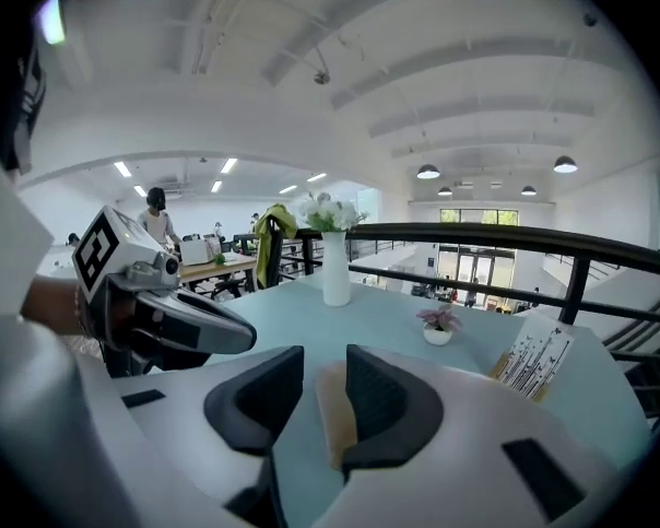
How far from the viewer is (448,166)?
3962 mm

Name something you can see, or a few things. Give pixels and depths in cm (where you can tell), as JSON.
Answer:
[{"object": "printed card stand", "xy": [533, 359]}, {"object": "small flower pot", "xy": [438, 328], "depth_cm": 29.4}, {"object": "dark railing", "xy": [493, 236]}]

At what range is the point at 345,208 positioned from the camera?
17.39 inches

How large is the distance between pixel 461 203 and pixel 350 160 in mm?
4273

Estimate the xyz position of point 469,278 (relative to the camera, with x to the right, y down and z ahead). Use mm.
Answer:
(4616, 475, 4529)

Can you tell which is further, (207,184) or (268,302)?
(207,184)

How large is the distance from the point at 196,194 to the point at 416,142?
20.441 ft

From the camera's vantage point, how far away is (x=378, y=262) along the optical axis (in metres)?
4.005

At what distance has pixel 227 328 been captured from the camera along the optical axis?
0.118 metres

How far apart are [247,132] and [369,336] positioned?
288.2 cm

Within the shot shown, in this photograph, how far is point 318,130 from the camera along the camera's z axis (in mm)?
2636

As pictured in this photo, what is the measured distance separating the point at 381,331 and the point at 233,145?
274.2 centimetres

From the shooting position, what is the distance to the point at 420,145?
352.3 centimetres

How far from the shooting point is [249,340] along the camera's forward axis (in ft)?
0.424

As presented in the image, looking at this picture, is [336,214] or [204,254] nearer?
[336,214]

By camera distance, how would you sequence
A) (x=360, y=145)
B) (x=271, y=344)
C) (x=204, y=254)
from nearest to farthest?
1. (x=271, y=344)
2. (x=204, y=254)
3. (x=360, y=145)

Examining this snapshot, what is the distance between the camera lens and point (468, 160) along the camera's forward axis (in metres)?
3.433

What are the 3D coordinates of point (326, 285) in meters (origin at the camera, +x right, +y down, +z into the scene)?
(-0.012, 0.071, 0.533)
